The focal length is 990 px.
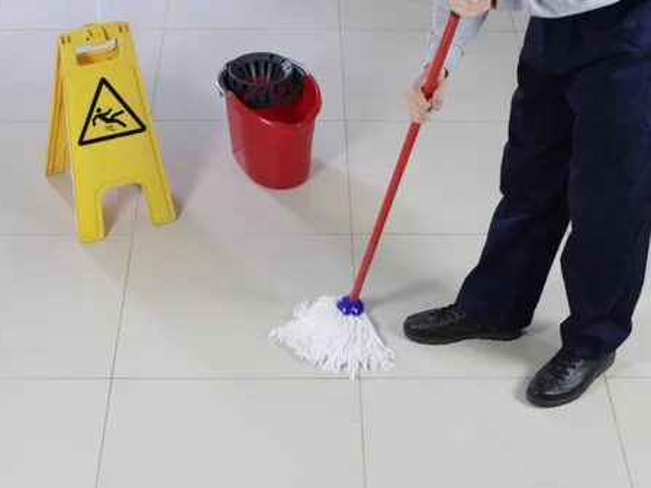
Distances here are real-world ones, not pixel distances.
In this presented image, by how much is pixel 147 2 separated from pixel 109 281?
1127 mm

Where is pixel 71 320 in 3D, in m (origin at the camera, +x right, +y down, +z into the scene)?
(-0.51, 0.15, 1.98)

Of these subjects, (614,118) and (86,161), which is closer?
(614,118)

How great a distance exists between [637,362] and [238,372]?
2.56 ft

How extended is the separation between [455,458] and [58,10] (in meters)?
1.79

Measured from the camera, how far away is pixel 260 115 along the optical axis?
2.18 metres

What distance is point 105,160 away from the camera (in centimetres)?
205

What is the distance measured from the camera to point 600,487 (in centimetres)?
173

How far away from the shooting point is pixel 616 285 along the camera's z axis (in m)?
1.68

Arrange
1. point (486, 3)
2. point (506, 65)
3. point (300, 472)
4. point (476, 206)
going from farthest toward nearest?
point (506, 65) > point (476, 206) > point (300, 472) > point (486, 3)

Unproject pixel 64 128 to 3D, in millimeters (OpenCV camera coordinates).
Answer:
(-578, -257, 2185)

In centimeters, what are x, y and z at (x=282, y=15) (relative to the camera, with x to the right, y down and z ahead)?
(-12, -66, 283)

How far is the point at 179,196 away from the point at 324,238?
357 mm

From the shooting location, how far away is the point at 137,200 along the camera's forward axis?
224 cm

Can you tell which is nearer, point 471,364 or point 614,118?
point 614,118

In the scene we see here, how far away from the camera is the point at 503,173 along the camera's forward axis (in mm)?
1710

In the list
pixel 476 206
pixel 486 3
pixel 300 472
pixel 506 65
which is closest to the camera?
pixel 486 3

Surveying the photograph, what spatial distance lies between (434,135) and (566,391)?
830 millimetres

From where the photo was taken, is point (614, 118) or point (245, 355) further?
point (245, 355)

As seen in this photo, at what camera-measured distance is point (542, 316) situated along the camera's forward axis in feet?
6.65

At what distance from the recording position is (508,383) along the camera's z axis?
74.5 inches

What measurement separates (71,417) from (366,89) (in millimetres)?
1200

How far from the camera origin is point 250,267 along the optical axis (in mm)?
2103
